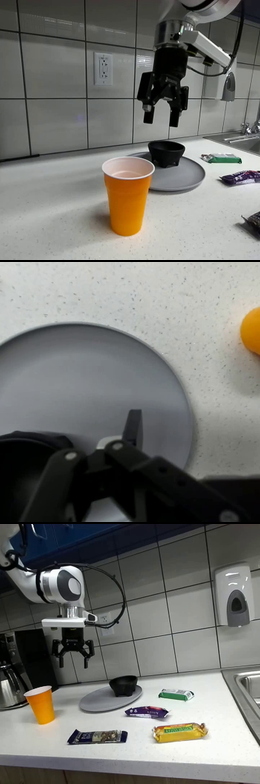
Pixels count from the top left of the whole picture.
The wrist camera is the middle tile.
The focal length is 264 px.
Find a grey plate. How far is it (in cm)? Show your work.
Location: (74, 370)
Endpoints: (72, 442), (77, 323)
Apparent size = √((77 - 72)² + (442 - 323)²) = 119 px
True size ≈ 14.2 cm
Depth = focal length × true size / apparent size = 264 × 14.2 / 119 = 31.5 cm
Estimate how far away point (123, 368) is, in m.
0.307
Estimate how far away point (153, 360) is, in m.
0.307
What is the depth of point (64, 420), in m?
0.311
